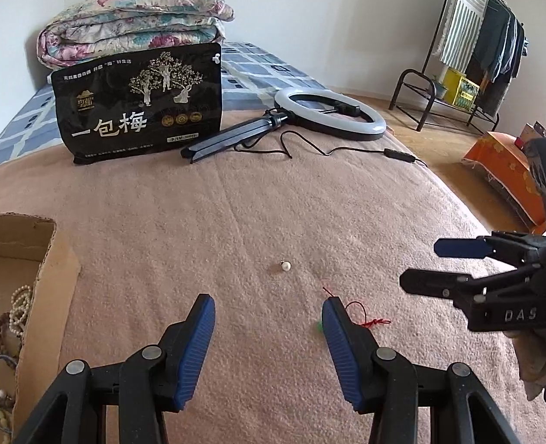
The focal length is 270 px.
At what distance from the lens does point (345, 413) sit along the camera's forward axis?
163 millimetres

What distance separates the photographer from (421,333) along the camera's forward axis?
0.220 metres

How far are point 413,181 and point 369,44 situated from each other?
171.5 cm

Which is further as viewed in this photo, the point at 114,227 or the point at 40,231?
the point at 114,227

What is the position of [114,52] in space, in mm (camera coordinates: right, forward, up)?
(-553, 681, 612)

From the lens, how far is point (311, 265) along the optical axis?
26.0cm

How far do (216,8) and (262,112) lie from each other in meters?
0.617

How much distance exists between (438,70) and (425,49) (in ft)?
0.923

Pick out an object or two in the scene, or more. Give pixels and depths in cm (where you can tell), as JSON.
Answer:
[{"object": "folded floral quilt", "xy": [135, 21], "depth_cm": 64.7}, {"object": "small white pearl", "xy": [285, 267], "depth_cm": 25.2}, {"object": "red cord", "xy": [366, 322]}, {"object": "clothes rack", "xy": [476, 47]}, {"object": "cardboard box", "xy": [49, 290], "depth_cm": 14.5}, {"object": "black snack bag", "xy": [137, 103], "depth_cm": 29.7}]

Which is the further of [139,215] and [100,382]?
[139,215]

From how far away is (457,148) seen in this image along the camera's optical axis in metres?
1.574

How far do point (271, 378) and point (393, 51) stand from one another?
7.374 feet

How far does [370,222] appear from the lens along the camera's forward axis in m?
0.320

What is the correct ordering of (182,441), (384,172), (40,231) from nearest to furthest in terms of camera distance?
(182,441) < (40,231) < (384,172)

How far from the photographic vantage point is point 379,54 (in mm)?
1614

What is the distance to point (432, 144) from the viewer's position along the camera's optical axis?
1475 mm

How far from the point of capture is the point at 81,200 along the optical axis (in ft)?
0.884

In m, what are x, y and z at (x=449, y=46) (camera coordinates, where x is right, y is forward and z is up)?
(1.227, 1.239, 1.229)
